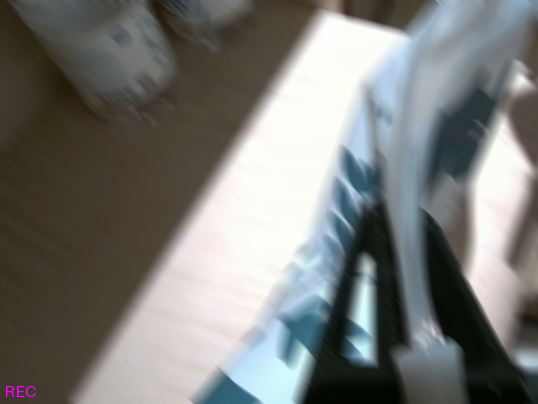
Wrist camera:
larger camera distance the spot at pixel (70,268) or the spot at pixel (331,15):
the spot at pixel (331,15)
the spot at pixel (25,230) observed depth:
33.7 centimeters
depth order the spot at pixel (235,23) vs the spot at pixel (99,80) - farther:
the spot at pixel (235,23)
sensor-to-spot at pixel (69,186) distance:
35.0 centimeters
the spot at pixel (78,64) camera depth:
31.8 centimeters
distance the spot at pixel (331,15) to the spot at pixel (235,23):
7.7 centimeters
